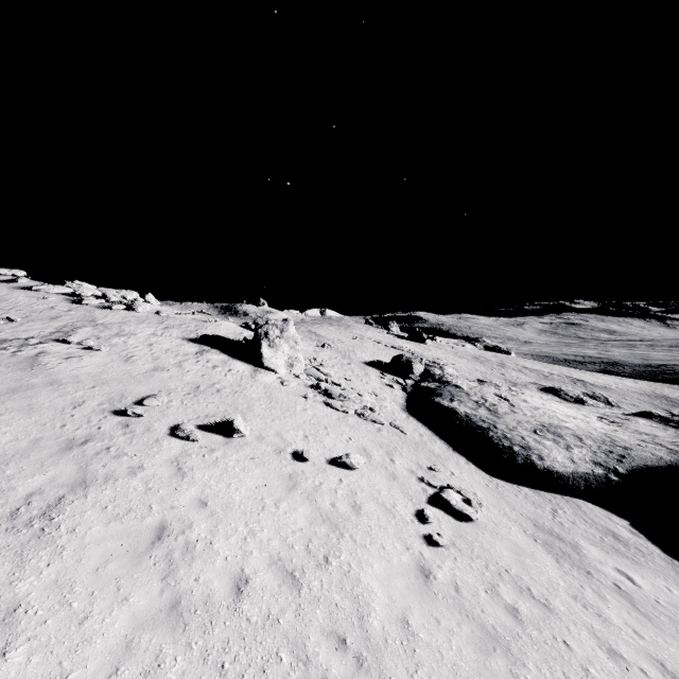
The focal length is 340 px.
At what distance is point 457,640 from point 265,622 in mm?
3687

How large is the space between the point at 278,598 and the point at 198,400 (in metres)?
8.88

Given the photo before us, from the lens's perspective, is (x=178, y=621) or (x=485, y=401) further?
(x=485, y=401)

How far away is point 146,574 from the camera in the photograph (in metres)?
6.15

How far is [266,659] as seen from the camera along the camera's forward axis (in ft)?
17.4

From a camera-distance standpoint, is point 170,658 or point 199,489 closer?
point 170,658

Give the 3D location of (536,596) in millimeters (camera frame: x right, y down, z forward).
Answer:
(4728, 6181, 8156)

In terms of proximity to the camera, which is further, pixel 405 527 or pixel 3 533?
pixel 405 527

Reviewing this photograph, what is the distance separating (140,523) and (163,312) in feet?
64.8

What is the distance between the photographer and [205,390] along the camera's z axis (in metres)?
14.6

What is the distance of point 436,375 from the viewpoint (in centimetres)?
3033

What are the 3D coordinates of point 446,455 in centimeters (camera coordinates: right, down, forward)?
(505, 551, 1609)

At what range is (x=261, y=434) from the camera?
12477mm

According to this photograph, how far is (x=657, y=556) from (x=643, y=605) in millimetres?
4015

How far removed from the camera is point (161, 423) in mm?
11242

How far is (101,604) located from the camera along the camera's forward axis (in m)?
5.48

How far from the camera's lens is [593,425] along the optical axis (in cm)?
2091

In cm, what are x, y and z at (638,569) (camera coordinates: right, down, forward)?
(920, 708, 1046)

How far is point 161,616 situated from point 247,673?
1655mm

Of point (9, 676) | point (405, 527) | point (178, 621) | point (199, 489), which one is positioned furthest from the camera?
point (405, 527)

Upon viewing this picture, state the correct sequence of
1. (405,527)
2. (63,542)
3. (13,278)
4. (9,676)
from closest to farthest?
(9,676)
(63,542)
(405,527)
(13,278)

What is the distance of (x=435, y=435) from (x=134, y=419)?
1435 centimetres

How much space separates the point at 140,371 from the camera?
14.7 metres
